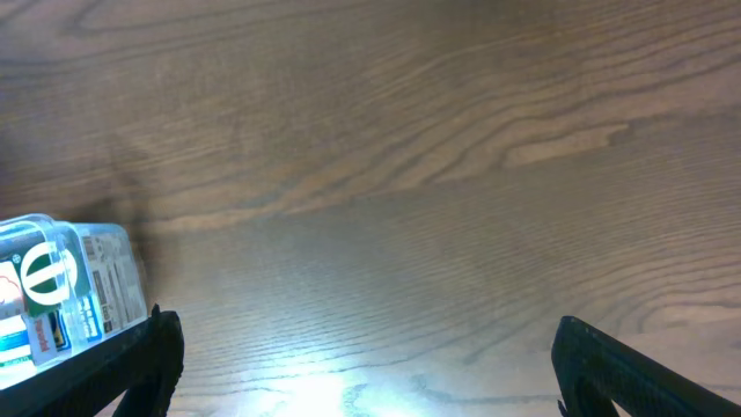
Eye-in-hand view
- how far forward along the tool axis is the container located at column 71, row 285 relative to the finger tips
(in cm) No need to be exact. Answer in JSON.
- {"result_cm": 18}
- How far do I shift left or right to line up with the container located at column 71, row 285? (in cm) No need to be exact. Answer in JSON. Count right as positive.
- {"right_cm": -25}
